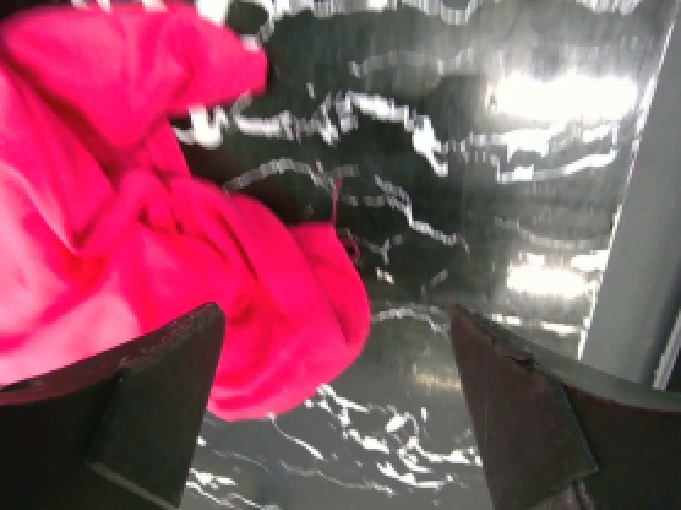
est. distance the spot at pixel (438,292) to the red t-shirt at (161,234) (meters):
0.13
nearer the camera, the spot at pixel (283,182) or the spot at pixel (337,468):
spot at pixel (283,182)
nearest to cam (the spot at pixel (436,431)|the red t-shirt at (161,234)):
red t-shirt at (161,234)
